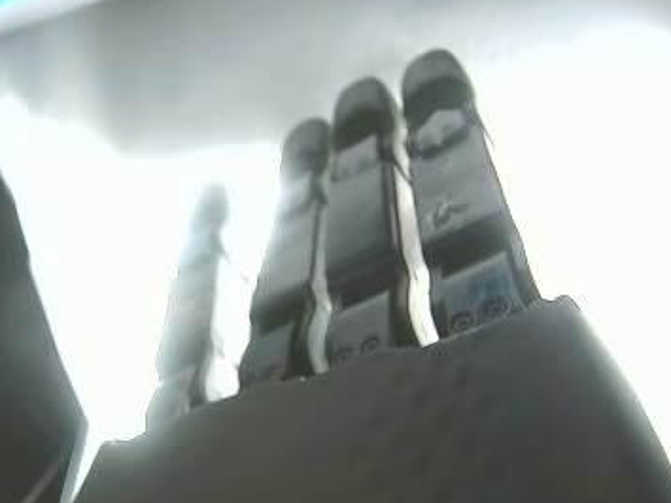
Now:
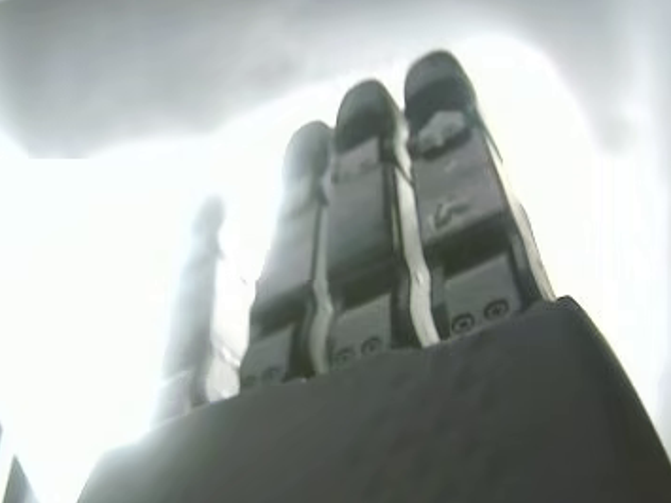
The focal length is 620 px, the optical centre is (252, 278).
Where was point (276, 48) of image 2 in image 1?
[384, 42]
